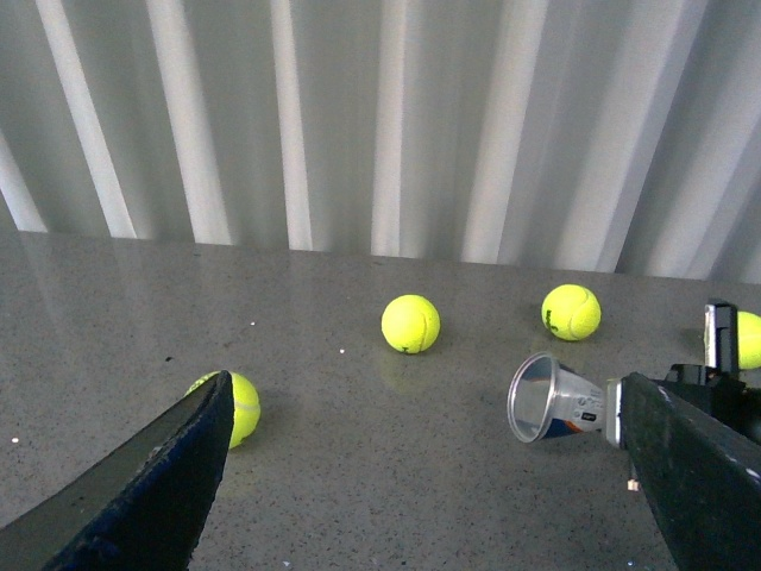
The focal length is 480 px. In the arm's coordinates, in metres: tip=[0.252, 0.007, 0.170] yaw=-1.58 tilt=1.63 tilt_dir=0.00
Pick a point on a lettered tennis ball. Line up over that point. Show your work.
Lettered tennis ball: pixel (410, 324)
Spot straight below the gripper: below the image
Error right in the image: about 0.031 m
Error up in the image: about 0.376 m
Image right, in the arm's axes = (cos(yaw), sin(yaw)) = (cos(-1.58), sin(-1.58)) = (-0.009, -1.000)
Image up, in the arm's axes = (-sin(yaw), cos(yaw)) = (1.000, -0.009)
Move = error right * image right + error up * image up = 0.031 * (-0.009, -1.000) + 0.376 * (1.000, -0.009) = (0.376, -0.034) m
New position = tip + move = (0.252, 0.007) + (0.376, -0.034) = (0.628, -0.027) m
Length of the move = sqrt(0.376^2 + (-0.034)^2) = 0.378 m
Lined up already (within 0.02 m)? 0.378 >= 0.02, so no
